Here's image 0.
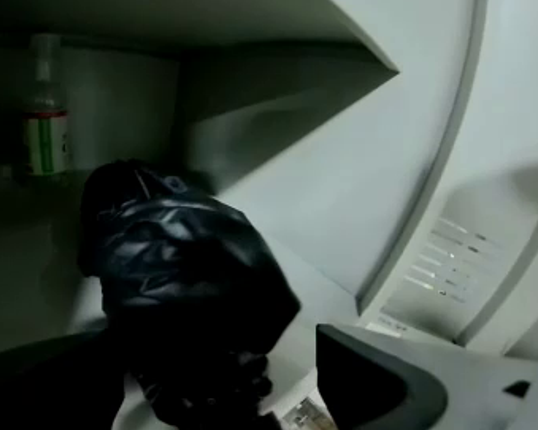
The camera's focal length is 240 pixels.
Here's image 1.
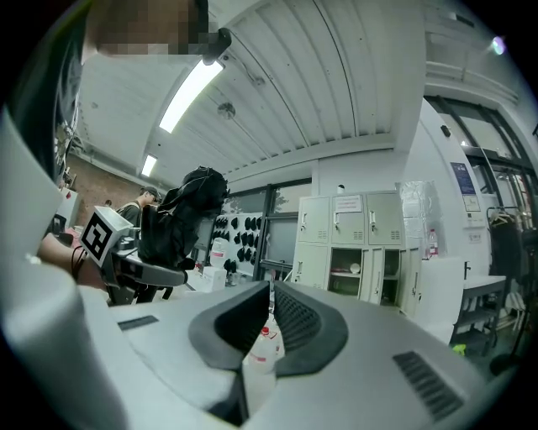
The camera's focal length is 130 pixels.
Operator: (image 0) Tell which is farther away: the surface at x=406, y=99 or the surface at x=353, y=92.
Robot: the surface at x=353, y=92
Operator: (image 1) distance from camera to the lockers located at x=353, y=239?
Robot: 90.2 cm
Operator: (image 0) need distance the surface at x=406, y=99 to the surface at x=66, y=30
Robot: 38.2 cm
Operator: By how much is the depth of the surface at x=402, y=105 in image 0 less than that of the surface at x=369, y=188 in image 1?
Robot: 115.7 cm
